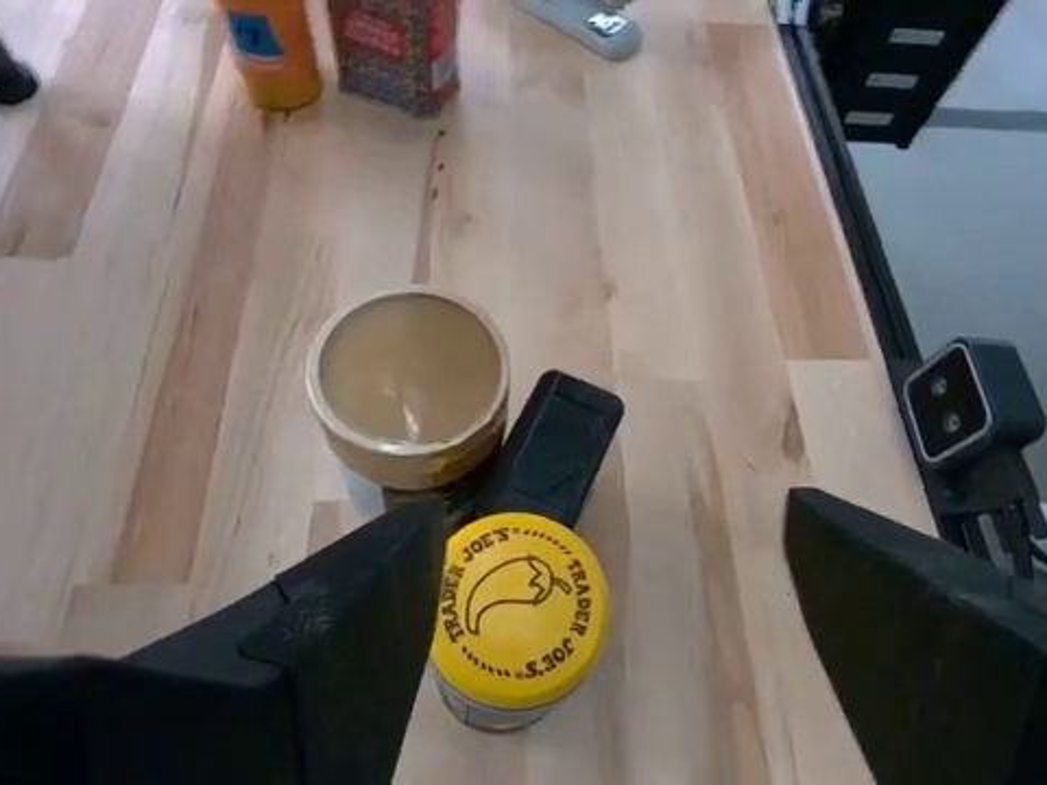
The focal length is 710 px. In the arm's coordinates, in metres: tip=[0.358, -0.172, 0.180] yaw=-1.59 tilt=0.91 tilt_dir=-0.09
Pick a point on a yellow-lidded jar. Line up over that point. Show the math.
Yellow-lidded jar: pixel (518, 616)
Where the gripper would land: (564, 638)
Error right in the picture ~ -0.012 m
Error up in the picture ~ 0.006 m
Picture right, in the arm's axes = (cos(yaw), sin(yaw)) = (cos(-1.59), sin(-1.59)) = (-0.019, -1.000)
Picture up, in the arm's axes = (-sin(yaw), cos(yaw)) = (1.000, -0.019)
Move = error right * picture right + error up * picture up = -0.012 * (-0.019, -1.000) + 0.006 * (1.000, -0.019) = (0.006, 0.012) m
Goal = tip + move = (0.358, -0.172) + (0.006, 0.012) = (0.364, -0.160) m
Distance to move = sqrt(0.006**2 + 0.012**2) = 0.013 m
Lined up before the move (within 0.02 m)? 0.013 < 0.02, so yes
